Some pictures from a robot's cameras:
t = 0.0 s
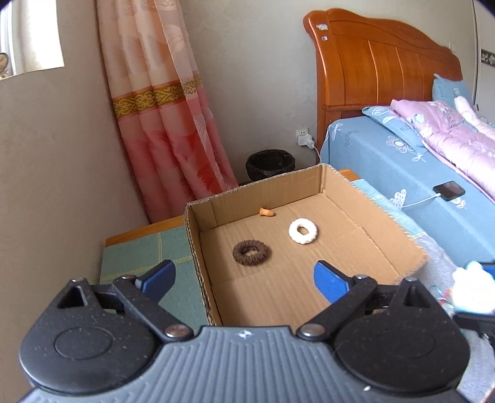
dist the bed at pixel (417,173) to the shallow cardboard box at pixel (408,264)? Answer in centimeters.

61.9 cm

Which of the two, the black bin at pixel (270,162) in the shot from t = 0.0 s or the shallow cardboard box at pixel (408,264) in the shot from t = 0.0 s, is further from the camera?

the black bin

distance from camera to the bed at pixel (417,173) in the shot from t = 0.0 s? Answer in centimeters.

65.2 cm

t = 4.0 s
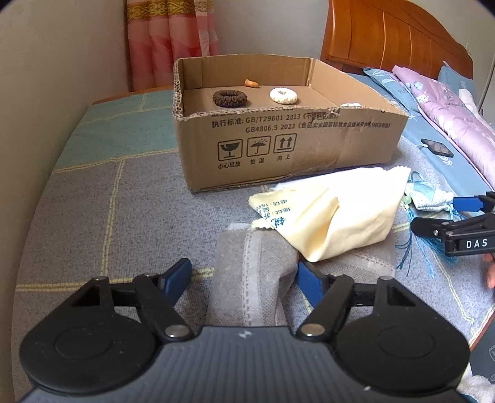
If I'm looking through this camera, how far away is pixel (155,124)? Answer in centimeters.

28.9 cm

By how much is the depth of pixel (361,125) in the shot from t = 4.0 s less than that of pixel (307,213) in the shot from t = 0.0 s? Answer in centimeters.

18.5 cm

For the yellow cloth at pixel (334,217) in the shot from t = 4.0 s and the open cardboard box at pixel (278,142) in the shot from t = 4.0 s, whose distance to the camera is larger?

the open cardboard box

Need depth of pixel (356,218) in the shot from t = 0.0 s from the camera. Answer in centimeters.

33.9 cm

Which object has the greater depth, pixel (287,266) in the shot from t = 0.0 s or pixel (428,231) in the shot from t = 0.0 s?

pixel (428,231) in the shot from t = 0.0 s

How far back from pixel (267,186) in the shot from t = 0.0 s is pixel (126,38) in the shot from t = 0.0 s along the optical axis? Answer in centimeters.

10.3 cm

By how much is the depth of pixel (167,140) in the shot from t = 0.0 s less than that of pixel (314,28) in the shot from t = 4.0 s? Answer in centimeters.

24.9 cm

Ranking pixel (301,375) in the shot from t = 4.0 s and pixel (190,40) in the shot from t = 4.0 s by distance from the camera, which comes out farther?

pixel (190,40) in the shot from t = 4.0 s

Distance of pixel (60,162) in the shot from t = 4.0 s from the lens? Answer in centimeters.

23.2 cm

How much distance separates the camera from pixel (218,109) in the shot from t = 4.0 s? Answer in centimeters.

29.0 cm

